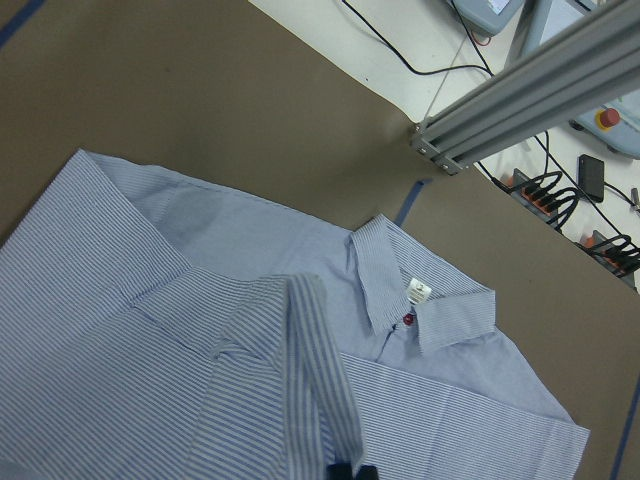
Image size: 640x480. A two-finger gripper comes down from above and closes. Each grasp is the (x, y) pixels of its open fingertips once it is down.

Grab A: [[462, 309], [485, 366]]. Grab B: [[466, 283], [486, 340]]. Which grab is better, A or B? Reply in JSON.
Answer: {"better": "B", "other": "finger_hits_object"}

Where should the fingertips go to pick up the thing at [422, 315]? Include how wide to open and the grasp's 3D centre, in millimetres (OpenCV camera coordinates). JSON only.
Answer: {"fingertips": [[446, 286], [462, 349]], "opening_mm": 69, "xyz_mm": [145, 81, 504]}

